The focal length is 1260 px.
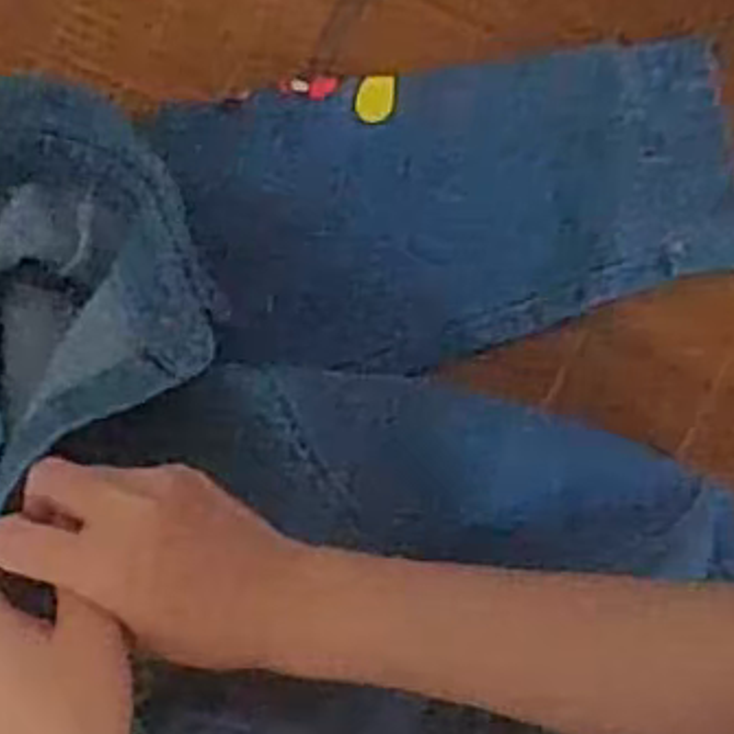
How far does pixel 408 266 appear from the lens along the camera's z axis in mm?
668

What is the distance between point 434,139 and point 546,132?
5.8 centimetres

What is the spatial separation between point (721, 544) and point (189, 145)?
0.329 meters

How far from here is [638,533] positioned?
588mm

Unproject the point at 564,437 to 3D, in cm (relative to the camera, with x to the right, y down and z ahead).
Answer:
(9.3, 3.5, 61.8)

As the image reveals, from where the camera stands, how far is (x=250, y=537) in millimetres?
455

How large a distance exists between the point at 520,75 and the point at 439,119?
1.98 inches

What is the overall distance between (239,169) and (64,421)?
212 millimetres

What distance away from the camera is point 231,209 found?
653 mm

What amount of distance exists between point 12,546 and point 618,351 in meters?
0.353

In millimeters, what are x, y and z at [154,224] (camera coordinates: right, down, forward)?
(-98, -65, 582)

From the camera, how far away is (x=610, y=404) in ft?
2.174

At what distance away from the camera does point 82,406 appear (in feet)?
1.652

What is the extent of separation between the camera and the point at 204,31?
0.706 m

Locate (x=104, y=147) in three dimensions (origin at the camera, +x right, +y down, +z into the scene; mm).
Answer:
(-124, -102, 594)

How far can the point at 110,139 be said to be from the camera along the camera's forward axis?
593 mm

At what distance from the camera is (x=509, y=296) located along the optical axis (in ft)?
2.167
